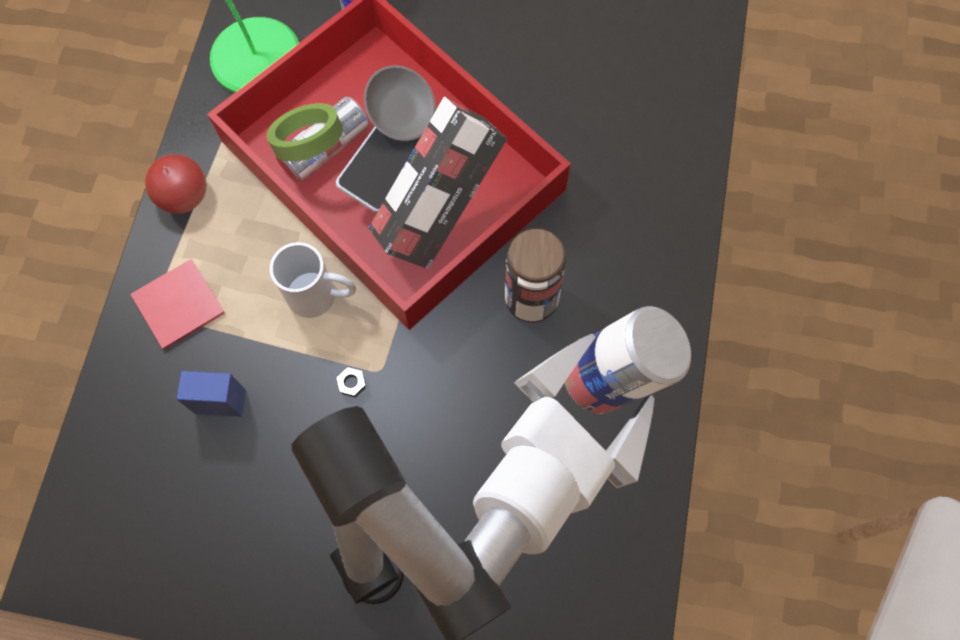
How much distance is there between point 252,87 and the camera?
128.2 cm

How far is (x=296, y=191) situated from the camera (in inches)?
51.38

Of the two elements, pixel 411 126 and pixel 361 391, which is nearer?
pixel 361 391

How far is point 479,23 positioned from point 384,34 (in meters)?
0.144

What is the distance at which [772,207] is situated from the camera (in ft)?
7.484

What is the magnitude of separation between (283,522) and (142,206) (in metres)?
0.495

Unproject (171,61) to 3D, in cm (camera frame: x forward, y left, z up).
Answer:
(244.6, 81.5, 68.3)

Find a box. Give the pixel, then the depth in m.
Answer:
(436, 184), 1.152 m

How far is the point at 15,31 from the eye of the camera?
2.484 m

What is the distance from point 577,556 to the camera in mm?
1136

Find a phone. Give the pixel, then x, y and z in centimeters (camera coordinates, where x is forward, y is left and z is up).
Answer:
(375, 168), at (125.5, 14.2, 20.5)

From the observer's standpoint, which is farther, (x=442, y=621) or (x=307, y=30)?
(x=307, y=30)

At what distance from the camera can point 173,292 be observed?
1.250 metres

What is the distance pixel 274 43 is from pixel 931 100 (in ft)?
5.846

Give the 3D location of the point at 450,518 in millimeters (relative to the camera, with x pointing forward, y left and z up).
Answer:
(1154, 37, -247)

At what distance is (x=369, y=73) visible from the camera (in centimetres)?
136.9

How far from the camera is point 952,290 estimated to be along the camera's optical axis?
2.202 m

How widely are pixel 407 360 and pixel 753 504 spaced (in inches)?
44.53

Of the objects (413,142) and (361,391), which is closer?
(361,391)
